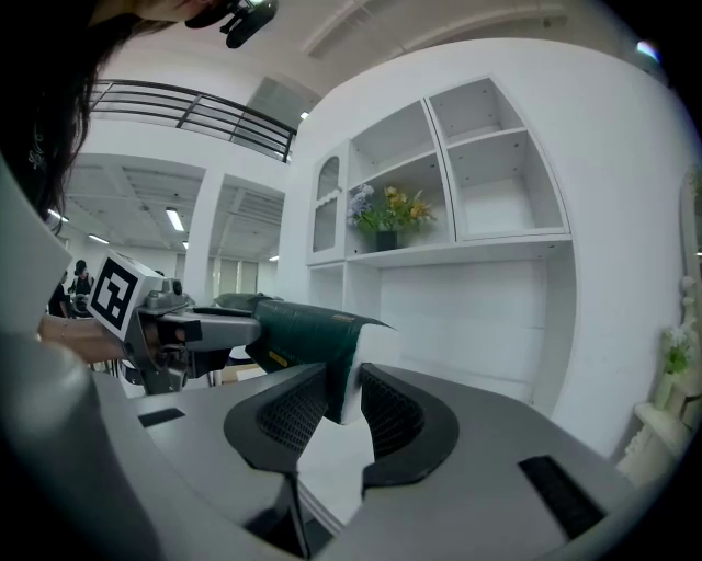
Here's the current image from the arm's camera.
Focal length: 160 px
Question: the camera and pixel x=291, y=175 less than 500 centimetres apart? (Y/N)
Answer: Y

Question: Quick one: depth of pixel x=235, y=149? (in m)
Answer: 1.464 metres

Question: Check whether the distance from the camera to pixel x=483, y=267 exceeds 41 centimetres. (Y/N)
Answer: Y

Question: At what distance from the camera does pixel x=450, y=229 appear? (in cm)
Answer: 39.9 centimetres

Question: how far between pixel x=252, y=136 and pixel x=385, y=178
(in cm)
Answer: 265.4 centimetres

